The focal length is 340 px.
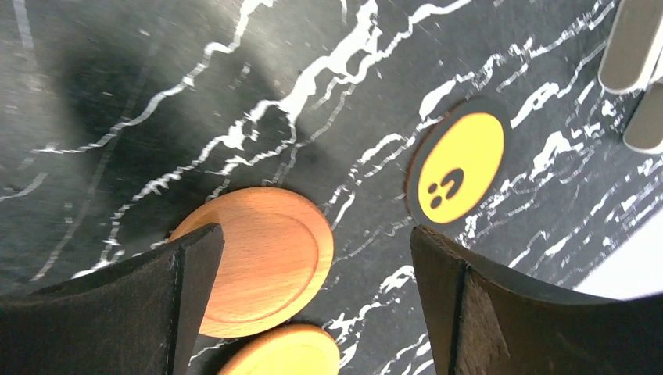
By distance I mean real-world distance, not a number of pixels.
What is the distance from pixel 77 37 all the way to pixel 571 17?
0.830 feet

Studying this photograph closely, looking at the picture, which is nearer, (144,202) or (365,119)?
(144,202)

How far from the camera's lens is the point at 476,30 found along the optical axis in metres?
0.177

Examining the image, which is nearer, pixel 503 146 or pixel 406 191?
pixel 406 191

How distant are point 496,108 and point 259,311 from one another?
0.607ft

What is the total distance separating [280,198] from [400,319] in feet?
0.530

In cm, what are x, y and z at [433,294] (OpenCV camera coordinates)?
(3.6, 3.6, 11.9)

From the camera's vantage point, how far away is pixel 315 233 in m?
0.179

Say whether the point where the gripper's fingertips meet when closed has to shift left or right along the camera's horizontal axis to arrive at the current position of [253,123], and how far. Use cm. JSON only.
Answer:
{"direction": "left", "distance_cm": 2.6}

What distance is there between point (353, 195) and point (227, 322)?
95 millimetres

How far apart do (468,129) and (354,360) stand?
190 millimetres

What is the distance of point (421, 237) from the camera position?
5.25 inches

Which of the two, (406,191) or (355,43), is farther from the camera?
(406,191)

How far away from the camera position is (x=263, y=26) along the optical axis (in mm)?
133

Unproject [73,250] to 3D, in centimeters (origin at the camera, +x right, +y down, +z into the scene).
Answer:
(-10.6, 2.4, 13.8)

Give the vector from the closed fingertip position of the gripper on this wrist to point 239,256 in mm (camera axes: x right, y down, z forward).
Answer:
(-38, 15, 17)

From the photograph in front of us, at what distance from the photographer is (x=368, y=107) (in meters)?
0.170

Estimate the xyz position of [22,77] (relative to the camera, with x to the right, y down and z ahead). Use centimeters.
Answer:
(-10.0, -3.7, 10.8)

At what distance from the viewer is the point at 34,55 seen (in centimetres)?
10.7

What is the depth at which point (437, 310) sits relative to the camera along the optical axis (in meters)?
0.114

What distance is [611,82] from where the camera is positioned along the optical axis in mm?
232

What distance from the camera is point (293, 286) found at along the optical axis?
189 mm

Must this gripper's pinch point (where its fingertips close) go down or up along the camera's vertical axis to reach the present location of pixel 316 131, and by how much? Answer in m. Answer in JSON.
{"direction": "up", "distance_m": 0.046}

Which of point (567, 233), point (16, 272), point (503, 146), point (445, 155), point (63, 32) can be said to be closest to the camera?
point (63, 32)

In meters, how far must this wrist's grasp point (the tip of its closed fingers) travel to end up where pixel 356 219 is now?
0.054

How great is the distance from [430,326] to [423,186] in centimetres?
10.3

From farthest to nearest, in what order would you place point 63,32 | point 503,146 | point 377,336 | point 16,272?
point 377,336, point 503,146, point 16,272, point 63,32
